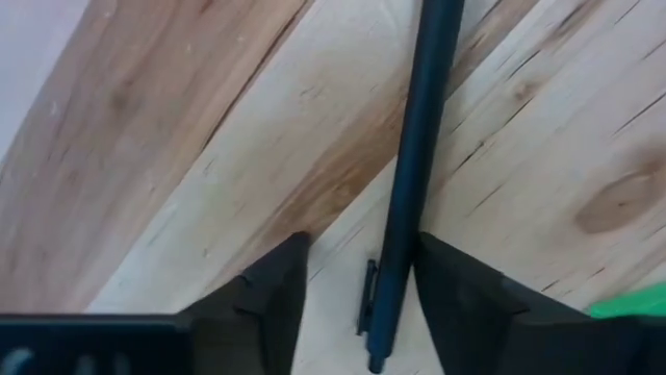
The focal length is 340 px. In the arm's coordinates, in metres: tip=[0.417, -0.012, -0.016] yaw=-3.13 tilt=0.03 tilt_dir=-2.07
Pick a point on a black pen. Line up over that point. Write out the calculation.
Black pen: at (410, 178)
Spot straight below the gripper: (366, 249)
Gap right in the picture ≈ 0.010 m
Gap up in the picture ≈ 0.027 m
Picture right, in the arm's axes = (cos(yaw), sin(yaw)) = (cos(-3.13), sin(-3.13)) = (-1.000, -0.012)
Picture up, in the arm's axes = (-sin(yaw), cos(yaw)) = (0.012, -1.000)
Move = gap right × picture right + gap up × picture up = 0.010 × (-1.000, -0.012) + 0.027 × (0.012, -1.000) = (-0.010, -0.027) m
Target = tip + move = (0.417, -0.012) + (-0.010, -0.027) = (0.407, -0.039) m
Distance to move = √((-0.010)² + (-0.027)²) = 0.029 m
Lined up before the move (within 0.02 m)? 0.029 ≥ 0.02, so no
